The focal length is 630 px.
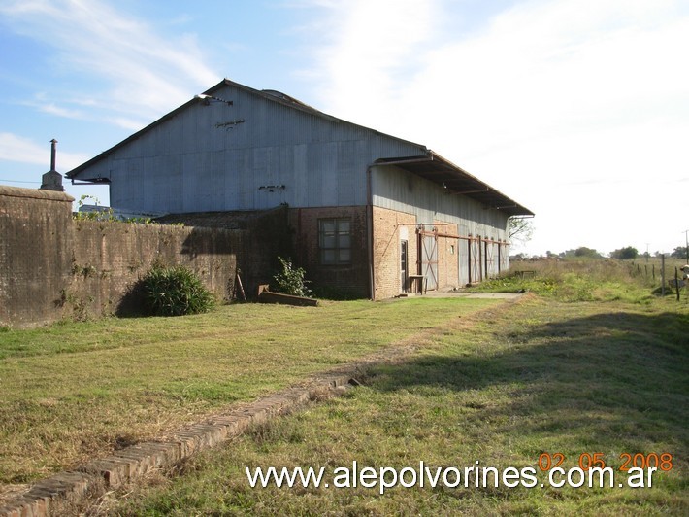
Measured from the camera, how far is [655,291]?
76.7 ft

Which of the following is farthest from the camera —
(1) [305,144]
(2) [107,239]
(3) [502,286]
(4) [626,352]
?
(3) [502,286]

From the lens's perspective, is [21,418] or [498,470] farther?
[21,418]

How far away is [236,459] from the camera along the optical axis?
4.46 metres

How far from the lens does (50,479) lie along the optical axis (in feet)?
12.7

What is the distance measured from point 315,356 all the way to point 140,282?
7.32 meters

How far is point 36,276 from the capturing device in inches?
455

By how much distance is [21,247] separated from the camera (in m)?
11.2

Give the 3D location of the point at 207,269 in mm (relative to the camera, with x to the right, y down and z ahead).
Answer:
(-3590, 292, 16438)

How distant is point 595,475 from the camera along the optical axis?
4.21m

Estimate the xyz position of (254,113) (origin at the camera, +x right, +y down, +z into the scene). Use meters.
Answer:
(-2.98, -4.81, 20.84)

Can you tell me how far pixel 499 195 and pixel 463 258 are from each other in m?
4.83

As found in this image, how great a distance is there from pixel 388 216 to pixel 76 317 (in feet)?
37.0

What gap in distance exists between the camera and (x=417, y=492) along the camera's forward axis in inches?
156

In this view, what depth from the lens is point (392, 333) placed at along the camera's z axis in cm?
1089

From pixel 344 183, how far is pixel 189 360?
40.7 ft

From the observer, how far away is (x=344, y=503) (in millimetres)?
3816

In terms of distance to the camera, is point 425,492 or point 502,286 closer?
point 425,492

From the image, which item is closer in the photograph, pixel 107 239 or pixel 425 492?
pixel 425 492

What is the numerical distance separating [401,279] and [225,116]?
326 inches

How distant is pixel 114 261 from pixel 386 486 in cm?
1100

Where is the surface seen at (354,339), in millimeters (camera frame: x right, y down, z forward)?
(163, 1295, 10047)

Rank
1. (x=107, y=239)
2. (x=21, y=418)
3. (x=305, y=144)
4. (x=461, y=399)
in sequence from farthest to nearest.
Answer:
(x=305, y=144), (x=107, y=239), (x=461, y=399), (x=21, y=418)
